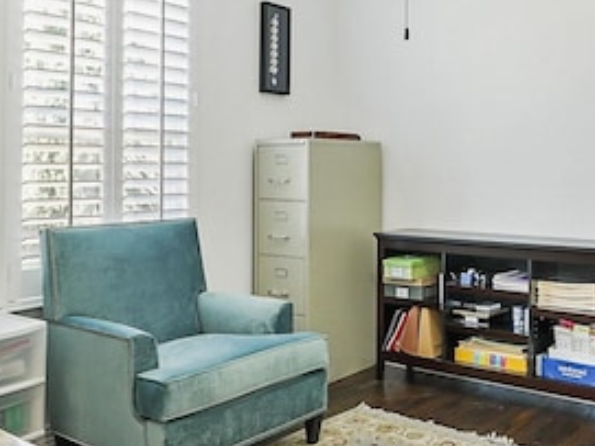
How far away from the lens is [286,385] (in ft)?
9.91

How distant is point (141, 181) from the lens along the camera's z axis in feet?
12.1

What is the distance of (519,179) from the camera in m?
3.82

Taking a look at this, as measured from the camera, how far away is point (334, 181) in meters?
4.08

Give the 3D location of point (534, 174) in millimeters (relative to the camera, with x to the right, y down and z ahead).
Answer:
(1293, -260, 3750)

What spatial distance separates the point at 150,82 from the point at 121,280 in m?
1.04

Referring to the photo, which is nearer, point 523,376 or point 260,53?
point 523,376

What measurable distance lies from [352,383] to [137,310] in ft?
4.56

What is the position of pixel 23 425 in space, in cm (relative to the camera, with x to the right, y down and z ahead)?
(-100, 75, 303)

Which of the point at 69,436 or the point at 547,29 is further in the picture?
the point at 547,29

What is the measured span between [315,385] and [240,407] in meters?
0.40

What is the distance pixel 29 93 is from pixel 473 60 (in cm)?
226

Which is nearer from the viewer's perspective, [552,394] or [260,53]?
[552,394]

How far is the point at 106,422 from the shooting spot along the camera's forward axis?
283 cm

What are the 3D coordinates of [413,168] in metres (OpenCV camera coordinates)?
(0.72, -0.34, 4.30)

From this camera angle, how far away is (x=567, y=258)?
3222 millimetres

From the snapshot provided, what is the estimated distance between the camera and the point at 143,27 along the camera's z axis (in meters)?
3.61

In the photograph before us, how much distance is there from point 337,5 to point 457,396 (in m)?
2.56

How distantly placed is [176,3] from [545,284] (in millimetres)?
2328

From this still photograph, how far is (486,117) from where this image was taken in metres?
3.94

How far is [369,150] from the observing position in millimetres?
4320
